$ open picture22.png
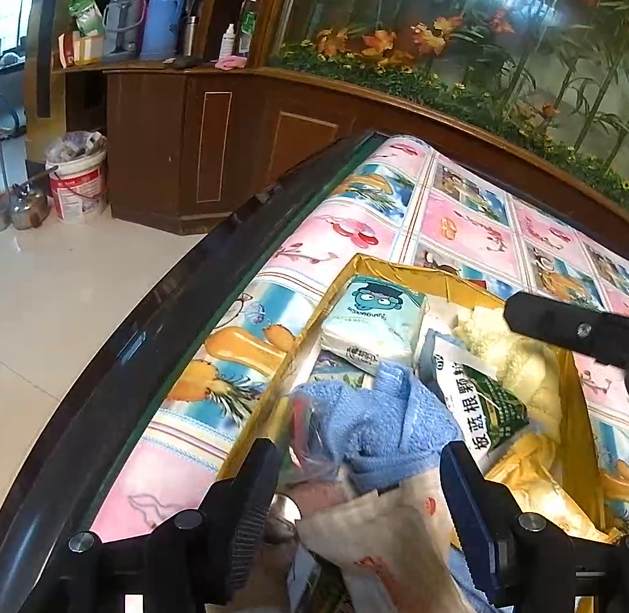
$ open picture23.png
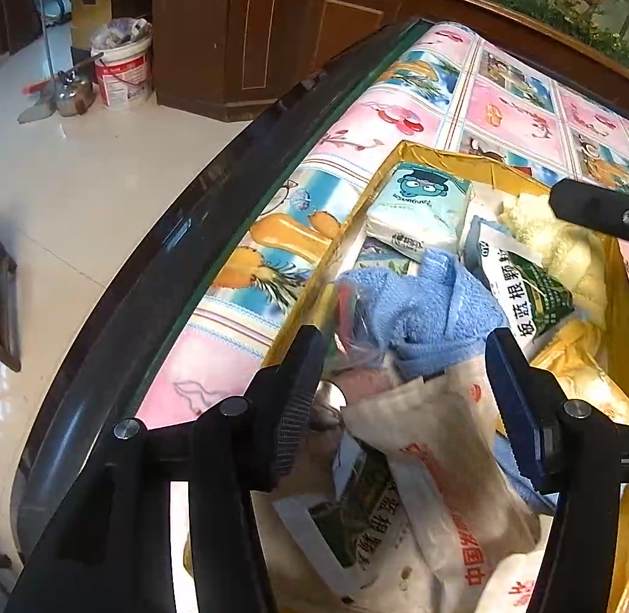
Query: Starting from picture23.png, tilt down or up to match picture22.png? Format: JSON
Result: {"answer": "up"}
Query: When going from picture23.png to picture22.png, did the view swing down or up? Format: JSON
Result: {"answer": "up"}
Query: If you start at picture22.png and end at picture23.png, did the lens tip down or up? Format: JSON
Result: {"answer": "down"}
